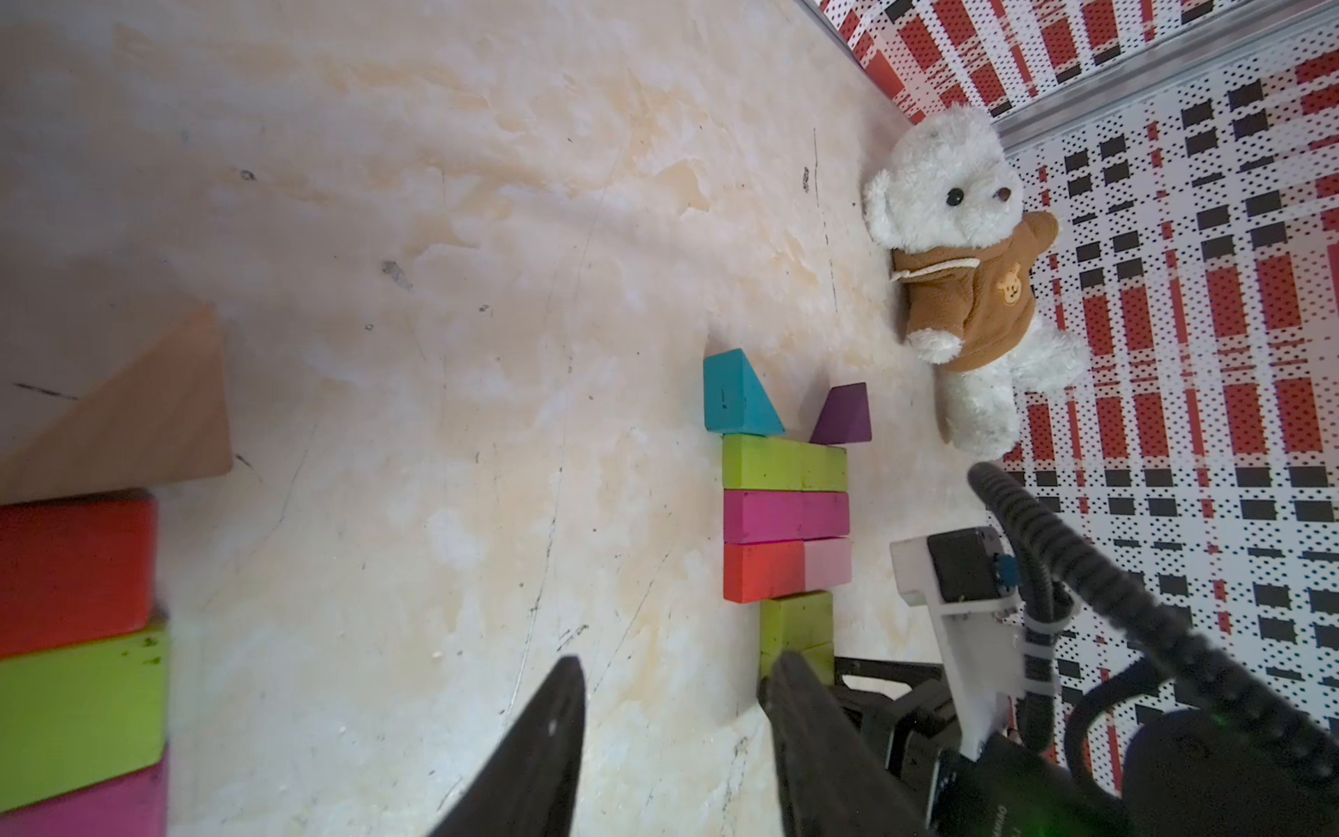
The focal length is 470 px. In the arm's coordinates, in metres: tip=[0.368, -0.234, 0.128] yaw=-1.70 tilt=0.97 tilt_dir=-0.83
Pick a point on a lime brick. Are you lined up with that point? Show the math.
Lime brick: at (769, 463)
Going straight down, the gripper lands at: (469, 606)
Offset right in the picture ≈ 0.164 m
Offset up in the picture ≈ 0.061 m
Picture right, in the arm's axes = (cos(yaw), sin(yaw)) = (cos(-1.70), sin(-1.70)) = (-0.129, -0.992)
Picture up, in the arm's axes = (-sin(yaw), cos(yaw)) = (0.992, -0.129)
Move = offset right × picture right + offset up × picture up = 0.164 × (-0.129, -0.992) + 0.061 × (0.992, -0.129) = (0.039, -0.171) m
Goal = tip + move = (0.368, -0.234) + (0.039, -0.171) = (0.407, -0.405) m
Length of the move = √(0.039² + (-0.171)²) = 0.175 m
Lined up (within 0.02 m)? 0.175 ≥ 0.02, so no
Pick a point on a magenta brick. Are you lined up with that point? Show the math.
Magenta brick: at (764, 515)
Going straight down, the gripper lands at: (469, 606)
Offset right in the picture ≈ 0.160 m
Offset up in the picture ≈ 0.032 m
Picture right, in the arm's axes = (cos(yaw), sin(yaw)) = (cos(-1.70), sin(-1.70)) = (-0.129, -0.992)
Picture up, in the arm's axes = (-sin(yaw), cos(yaw)) = (0.992, -0.129)
Move = offset right × picture right + offset up × picture up = 0.160 × (-0.129, -0.992) + 0.032 × (0.992, -0.129) = (0.011, -0.163) m
Goal = tip + move = (0.368, -0.234) + (0.011, -0.163) = (0.379, -0.397) m
Length of the move = √(0.011² + (-0.163)²) = 0.163 m
Lined up (within 0.02 m)? 0.163 ≥ 0.02, so no
